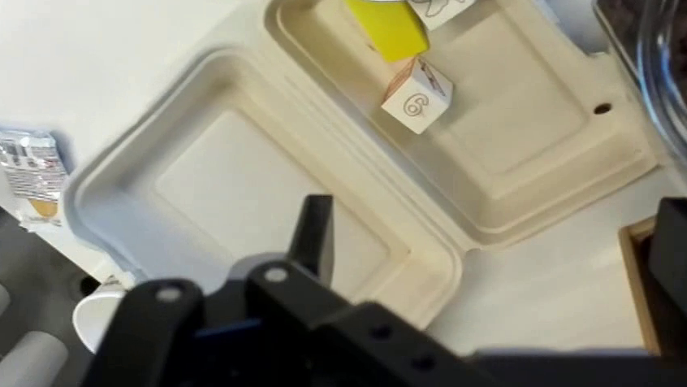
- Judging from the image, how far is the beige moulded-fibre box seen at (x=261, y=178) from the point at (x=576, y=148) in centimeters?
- 21.6 centimetres
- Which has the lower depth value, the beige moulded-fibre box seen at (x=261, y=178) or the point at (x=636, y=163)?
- the point at (x=636, y=163)
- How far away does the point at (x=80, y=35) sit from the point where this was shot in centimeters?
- 41.2 centimetres
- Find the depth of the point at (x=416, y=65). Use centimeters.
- 35.7 centimetres
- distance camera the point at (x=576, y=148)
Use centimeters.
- 38.7 centimetres
